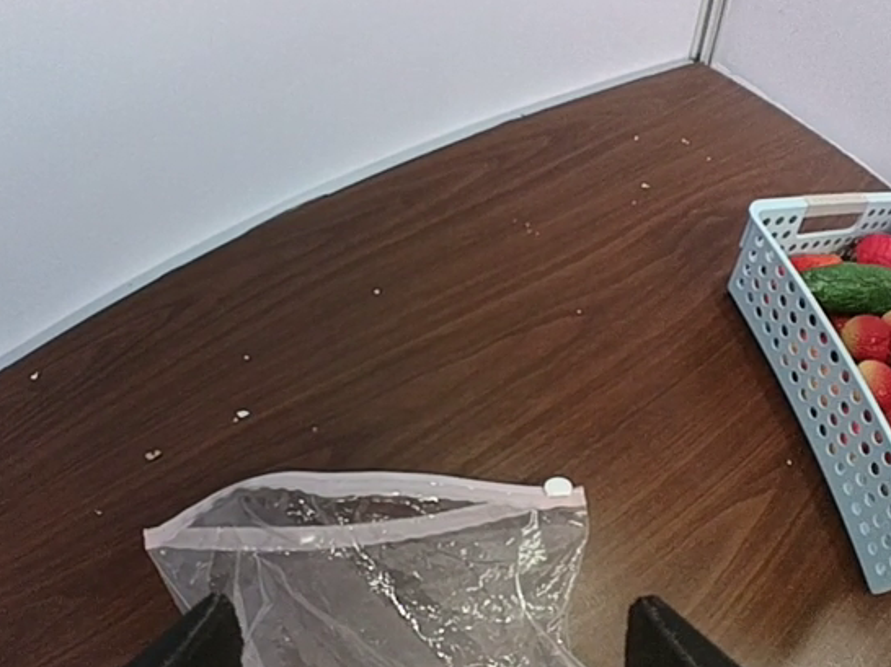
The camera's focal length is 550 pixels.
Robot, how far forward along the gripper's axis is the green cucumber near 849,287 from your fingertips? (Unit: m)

Roughly 0.251 m ahead of the tips.

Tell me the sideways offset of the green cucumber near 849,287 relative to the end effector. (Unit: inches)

Should be 12.1 in to the right.

